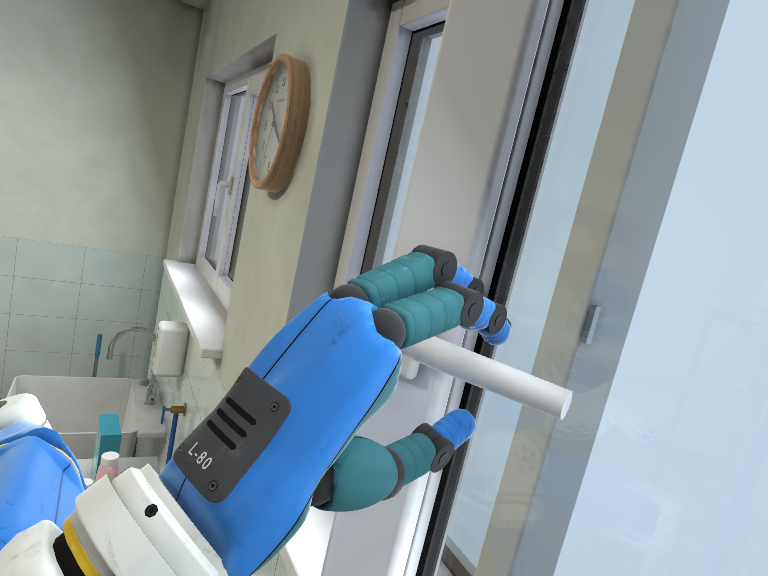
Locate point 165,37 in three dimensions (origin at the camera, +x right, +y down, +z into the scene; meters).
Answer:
(-1.133, -1.298, 2.742)

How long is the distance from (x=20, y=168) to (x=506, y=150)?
298.8 cm

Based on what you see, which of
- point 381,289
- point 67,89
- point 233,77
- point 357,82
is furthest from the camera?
point 67,89

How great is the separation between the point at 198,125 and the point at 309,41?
1.522 meters

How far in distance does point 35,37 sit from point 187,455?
10.091ft

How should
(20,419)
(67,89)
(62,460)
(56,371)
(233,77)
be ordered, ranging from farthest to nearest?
1. (56,371)
2. (67,89)
3. (233,77)
4. (20,419)
5. (62,460)

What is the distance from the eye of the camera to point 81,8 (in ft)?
8.390

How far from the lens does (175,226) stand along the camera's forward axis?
278.2 centimetres

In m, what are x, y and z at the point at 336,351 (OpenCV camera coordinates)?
(-0.016, 0.022, 0.182)

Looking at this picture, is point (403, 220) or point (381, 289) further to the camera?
point (403, 220)

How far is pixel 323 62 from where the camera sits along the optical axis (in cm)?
104.2

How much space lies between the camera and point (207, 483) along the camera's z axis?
0.563 ft

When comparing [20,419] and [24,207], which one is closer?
[20,419]

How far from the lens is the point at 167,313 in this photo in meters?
2.666

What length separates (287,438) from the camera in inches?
6.91

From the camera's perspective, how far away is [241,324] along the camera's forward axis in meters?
1.362

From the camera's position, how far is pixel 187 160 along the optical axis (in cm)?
266.6

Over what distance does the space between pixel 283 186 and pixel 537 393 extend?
0.999 m

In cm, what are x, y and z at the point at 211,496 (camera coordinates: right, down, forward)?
(-5.5, 6.7, 16.9)

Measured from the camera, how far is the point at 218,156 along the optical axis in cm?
248.1

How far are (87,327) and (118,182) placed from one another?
81.6 cm

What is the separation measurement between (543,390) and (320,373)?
12.4cm

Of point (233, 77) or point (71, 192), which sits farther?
point (71, 192)
